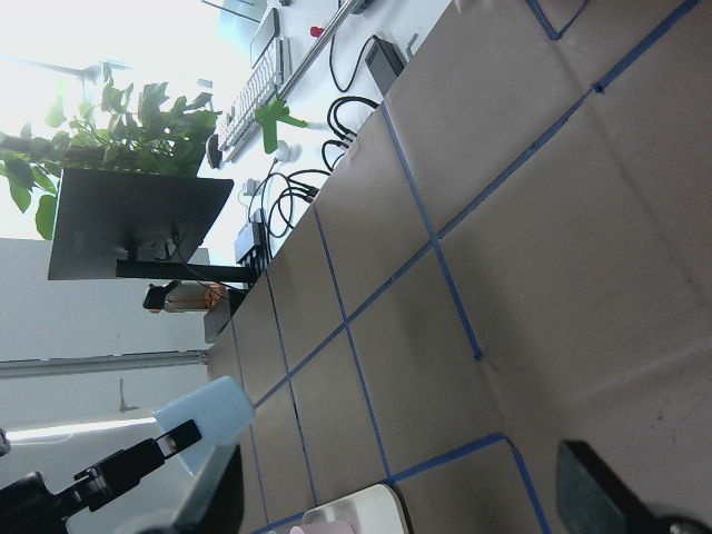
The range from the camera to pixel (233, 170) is 148.8 centimetres.
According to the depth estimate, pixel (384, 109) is 74.0 centimetres from the camera.
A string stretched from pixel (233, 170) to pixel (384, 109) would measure 84.8 centimetres.
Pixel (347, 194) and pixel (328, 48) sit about 38.8 centimetres from each other.
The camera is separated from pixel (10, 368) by 120.3 centimetres.
